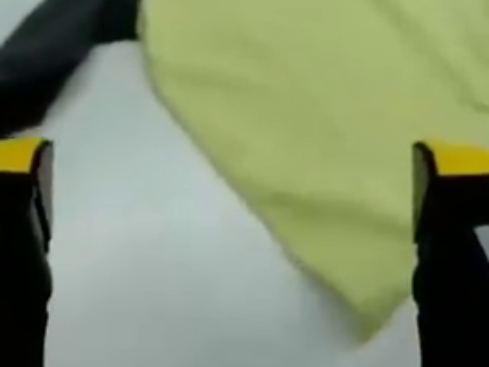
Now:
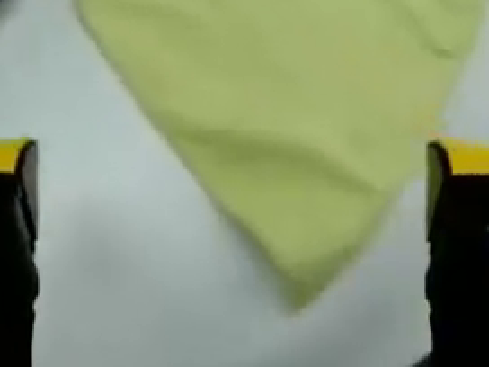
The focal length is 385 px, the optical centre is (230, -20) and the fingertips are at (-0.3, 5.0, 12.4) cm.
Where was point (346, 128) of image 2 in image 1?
[397, 182]
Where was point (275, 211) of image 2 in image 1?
[343, 258]
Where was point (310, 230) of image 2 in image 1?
[374, 272]
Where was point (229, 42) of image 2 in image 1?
[294, 109]
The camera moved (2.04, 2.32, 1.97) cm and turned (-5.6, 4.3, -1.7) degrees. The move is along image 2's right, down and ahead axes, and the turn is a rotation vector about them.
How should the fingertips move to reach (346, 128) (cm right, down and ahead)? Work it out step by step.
In image 1: (397, 182)
Lens distortion: too large to triangulate
Depth by eye ≈ 17.8 cm
Right of the camera ≈ 5.8 cm
Down from the camera ≈ 7.5 cm
From the fingertips = (right, down, depth) - fingertips = (5.8, 7.5, 17.8) - (-0.3, 5.0, 12.4) = (6.1, 2.5, 5.4) cm
If I closed now, would that point be between the fingertips? no
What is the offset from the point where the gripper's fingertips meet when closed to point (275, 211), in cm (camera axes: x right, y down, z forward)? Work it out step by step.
In image 1: (343, 258)
Lens distortion: too large to triangulate
Depth by eye ≈ 14.7 cm
Right of the camera ≈ 2.0 cm
Down from the camera ≈ 10.2 cm
From the fingertips = (right, down, depth) - fingertips = (2.0, 10.2, 14.7) - (-0.3, 5.0, 12.4) = (2.3, 5.2, 2.3) cm
If I closed now, would that point be between the fingertips? no
